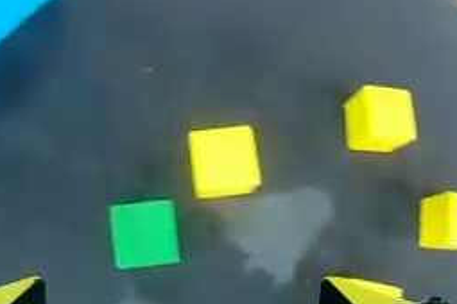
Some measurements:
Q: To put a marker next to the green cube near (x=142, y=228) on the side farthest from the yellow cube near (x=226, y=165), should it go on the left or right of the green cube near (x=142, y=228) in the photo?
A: Left.
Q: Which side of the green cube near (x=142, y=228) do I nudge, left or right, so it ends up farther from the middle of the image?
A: Right.
